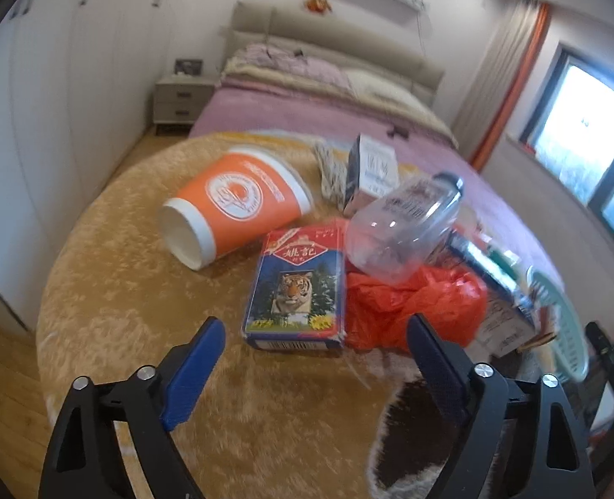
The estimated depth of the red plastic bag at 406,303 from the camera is 16cm.
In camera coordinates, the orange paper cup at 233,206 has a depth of 18cm.
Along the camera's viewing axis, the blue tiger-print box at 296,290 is 16cm out.
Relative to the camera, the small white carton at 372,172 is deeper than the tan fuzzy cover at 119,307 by 13cm.
